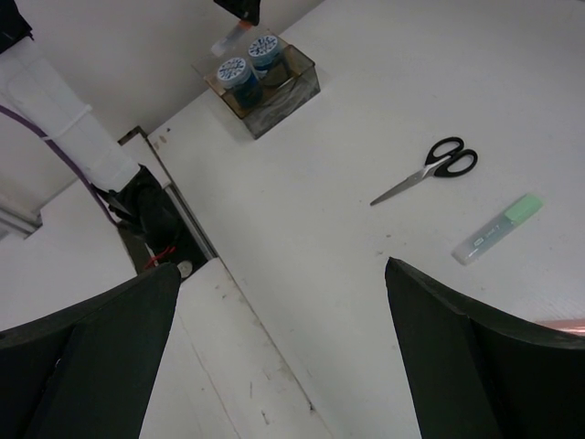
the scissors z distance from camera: 50.3 cm
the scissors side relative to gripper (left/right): right
